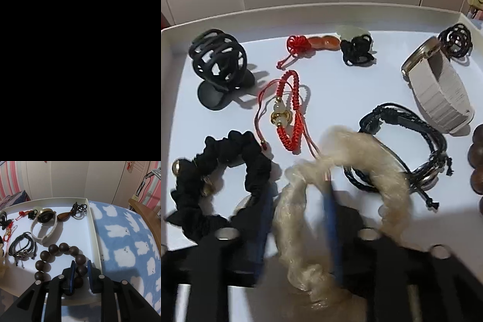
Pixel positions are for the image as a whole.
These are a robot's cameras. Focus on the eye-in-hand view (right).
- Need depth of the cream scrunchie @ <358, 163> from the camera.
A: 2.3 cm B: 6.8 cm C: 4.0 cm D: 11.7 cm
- D
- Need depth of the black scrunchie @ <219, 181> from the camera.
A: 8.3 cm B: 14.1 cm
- B
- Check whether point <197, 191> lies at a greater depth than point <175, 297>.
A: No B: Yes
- B
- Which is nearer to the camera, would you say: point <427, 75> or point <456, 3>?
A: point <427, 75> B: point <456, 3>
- A
